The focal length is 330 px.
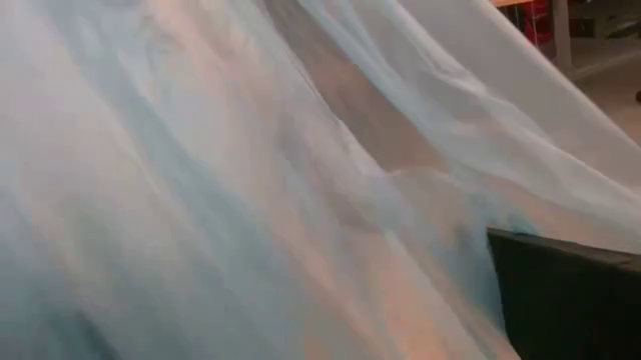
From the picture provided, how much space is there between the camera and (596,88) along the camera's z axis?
265.4 cm

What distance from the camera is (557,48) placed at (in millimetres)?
2266

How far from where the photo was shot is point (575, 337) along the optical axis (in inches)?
2.48

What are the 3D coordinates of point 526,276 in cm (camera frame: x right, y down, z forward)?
(4.8, 2.2, 7.5)

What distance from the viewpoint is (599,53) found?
244.0 centimetres

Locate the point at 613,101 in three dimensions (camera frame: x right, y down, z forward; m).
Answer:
(2.201, -0.610, 2.415)

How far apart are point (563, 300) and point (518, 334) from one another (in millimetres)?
19

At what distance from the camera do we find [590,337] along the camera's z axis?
0.060m

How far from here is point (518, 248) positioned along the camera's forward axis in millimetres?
80

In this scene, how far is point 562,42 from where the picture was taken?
7.339 feet

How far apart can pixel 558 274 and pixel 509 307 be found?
0.018m

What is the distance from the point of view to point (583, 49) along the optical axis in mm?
2608

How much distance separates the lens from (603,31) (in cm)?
275.1

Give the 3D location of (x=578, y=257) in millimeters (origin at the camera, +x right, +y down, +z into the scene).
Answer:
(54, 16, 68)
